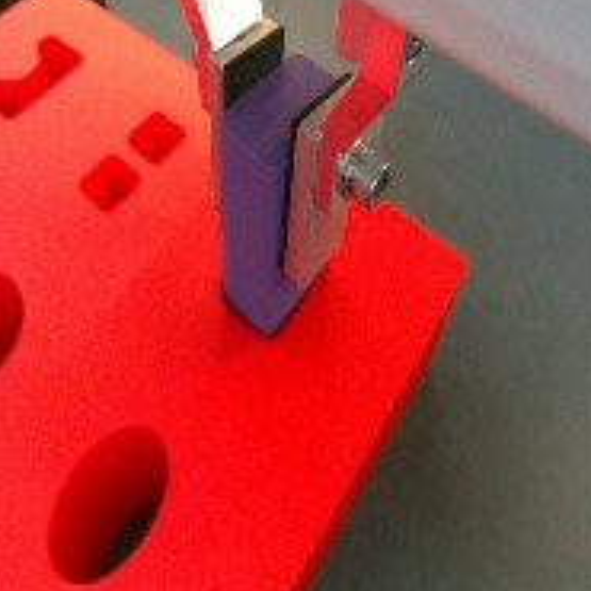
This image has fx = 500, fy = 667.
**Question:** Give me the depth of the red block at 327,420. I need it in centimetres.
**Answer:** roughly 14.4 centimetres

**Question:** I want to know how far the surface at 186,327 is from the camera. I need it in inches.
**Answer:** roughly 6.1 inches

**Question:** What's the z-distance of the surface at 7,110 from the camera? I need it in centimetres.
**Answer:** roughly 21.1 centimetres

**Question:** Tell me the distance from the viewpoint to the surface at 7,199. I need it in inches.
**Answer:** roughly 6.9 inches

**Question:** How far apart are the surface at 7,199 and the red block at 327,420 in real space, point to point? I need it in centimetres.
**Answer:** roughly 13.1 centimetres

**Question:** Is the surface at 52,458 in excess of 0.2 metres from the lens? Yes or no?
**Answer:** no

